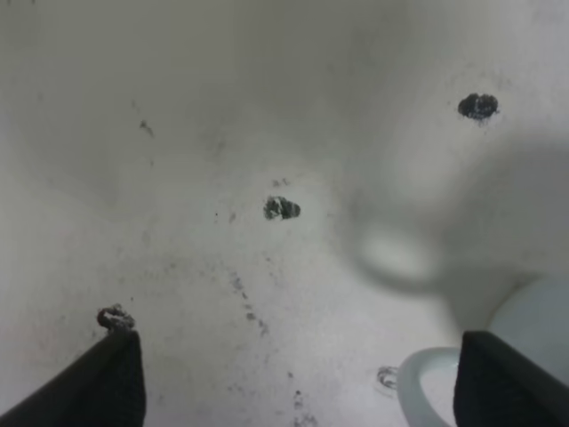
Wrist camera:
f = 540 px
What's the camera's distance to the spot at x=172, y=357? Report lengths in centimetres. 18.8 centimetres
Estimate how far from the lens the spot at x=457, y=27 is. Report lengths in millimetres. 172 millimetres
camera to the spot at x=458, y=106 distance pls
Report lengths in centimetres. 17.8 centimetres
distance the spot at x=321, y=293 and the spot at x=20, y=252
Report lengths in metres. 0.099 metres
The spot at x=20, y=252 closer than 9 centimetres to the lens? no
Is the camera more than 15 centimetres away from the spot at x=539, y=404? no
